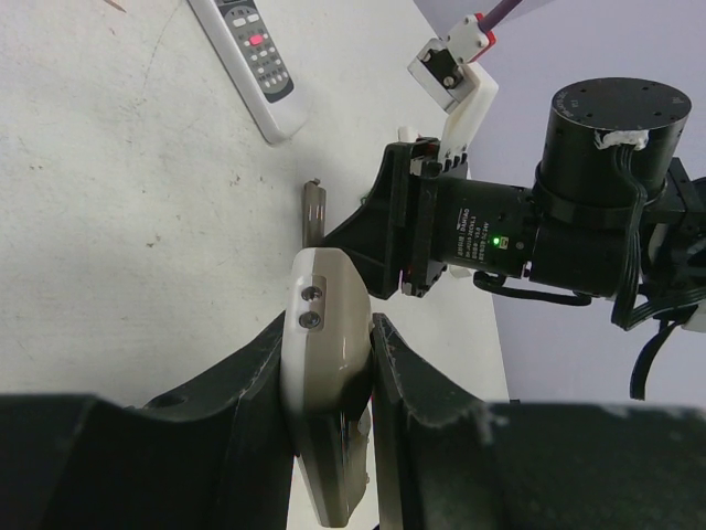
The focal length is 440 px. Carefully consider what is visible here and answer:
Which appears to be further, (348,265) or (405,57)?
(405,57)

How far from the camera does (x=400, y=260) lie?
0.286m

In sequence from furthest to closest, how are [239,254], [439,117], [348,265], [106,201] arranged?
[439,117] → [239,254] → [106,201] → [348,265]

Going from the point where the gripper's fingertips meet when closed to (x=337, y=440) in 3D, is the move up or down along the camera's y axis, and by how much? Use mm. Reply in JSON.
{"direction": "down", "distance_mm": 24}

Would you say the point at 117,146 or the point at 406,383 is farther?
the point at 117,146

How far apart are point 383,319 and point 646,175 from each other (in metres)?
0.155

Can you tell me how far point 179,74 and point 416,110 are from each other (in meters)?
0.437

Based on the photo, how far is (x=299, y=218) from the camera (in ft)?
1.116

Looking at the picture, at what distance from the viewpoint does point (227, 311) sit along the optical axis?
0.261 m

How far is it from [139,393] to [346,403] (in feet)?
0.481

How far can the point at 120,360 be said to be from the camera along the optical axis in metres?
0.200

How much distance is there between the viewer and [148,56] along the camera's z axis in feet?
0.798

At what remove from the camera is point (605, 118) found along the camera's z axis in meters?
0.190

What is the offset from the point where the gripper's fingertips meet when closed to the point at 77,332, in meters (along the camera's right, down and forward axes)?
(-0.113, 0.010, 0.036)

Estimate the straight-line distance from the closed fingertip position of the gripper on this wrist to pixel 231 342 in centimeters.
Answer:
13.0

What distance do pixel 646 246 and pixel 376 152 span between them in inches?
12.23

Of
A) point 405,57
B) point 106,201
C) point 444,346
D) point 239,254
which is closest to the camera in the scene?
point 106,201

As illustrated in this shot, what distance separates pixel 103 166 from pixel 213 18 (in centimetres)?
13.5

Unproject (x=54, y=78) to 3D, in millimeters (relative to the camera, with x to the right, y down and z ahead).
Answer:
(-136, -88, 197)

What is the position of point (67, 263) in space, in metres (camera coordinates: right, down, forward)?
(-0.123, -0.003, 0.187)

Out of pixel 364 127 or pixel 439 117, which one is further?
pixel 439 117

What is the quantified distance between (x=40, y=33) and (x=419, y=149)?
0.644ft

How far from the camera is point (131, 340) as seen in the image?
8.11 inches

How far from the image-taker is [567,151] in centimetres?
20.2

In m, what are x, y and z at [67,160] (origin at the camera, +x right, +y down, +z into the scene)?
(-0.129, -0.050, 0.195)

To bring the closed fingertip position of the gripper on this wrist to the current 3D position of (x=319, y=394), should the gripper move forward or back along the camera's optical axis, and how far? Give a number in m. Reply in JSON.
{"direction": "back", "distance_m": 0.055}

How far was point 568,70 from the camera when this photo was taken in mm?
783
